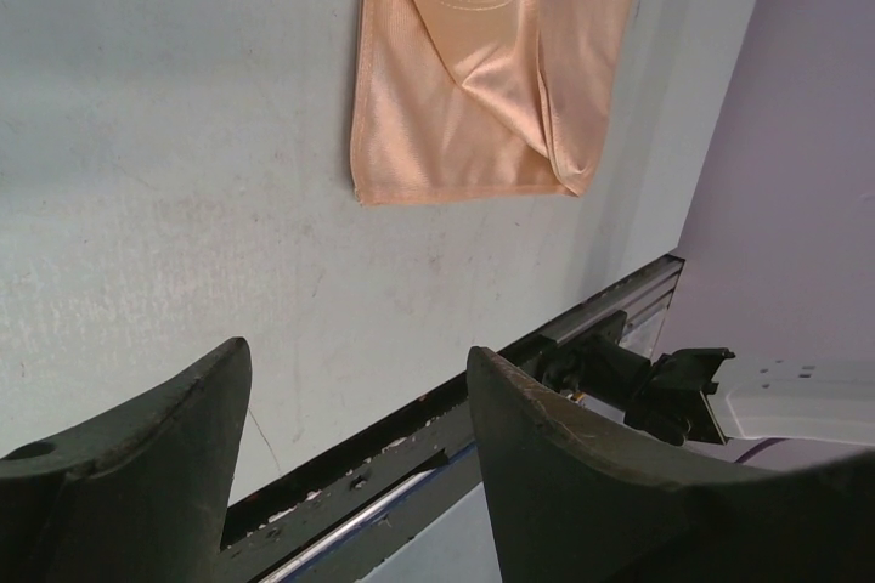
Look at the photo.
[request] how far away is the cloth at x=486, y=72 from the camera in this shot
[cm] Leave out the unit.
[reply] 30.3
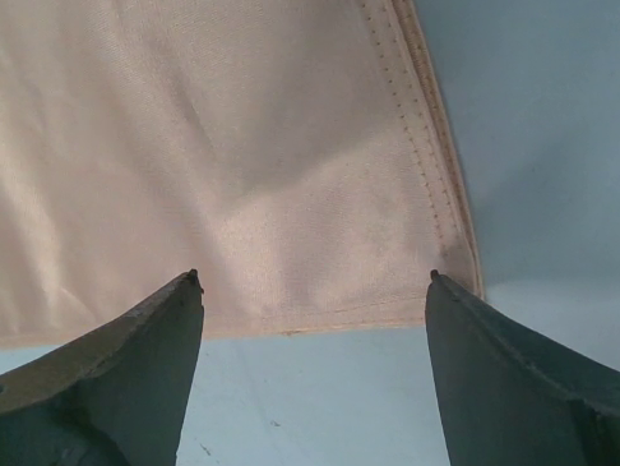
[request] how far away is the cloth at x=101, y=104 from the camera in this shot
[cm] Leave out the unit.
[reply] 16.7
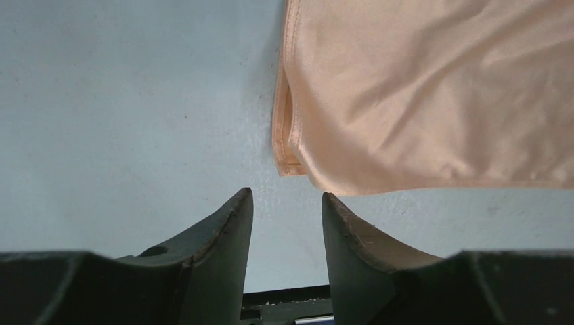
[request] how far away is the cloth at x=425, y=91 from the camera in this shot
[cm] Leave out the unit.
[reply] 20.0
